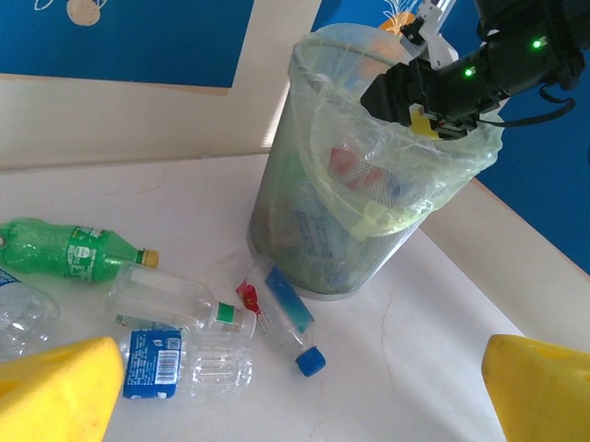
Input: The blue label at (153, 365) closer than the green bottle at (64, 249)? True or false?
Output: true
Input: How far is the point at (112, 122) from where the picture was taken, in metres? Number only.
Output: 0.558
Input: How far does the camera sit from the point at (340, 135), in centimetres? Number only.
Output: 34.3
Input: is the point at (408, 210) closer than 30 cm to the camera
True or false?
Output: false
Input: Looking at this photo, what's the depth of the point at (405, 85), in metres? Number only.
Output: 0.377
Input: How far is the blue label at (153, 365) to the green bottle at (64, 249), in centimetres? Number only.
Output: 16.4
